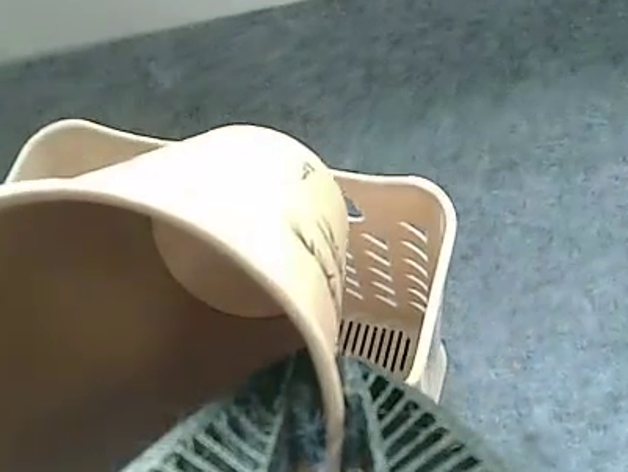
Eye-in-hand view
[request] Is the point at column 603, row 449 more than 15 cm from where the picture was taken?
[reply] Yes
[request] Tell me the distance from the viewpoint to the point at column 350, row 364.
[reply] Roughly 12.2 cm
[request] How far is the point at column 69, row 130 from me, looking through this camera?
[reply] Roughly 25.3 cm
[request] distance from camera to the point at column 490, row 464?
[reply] Roughly 9.4 cm
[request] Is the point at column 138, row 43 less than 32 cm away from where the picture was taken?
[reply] No
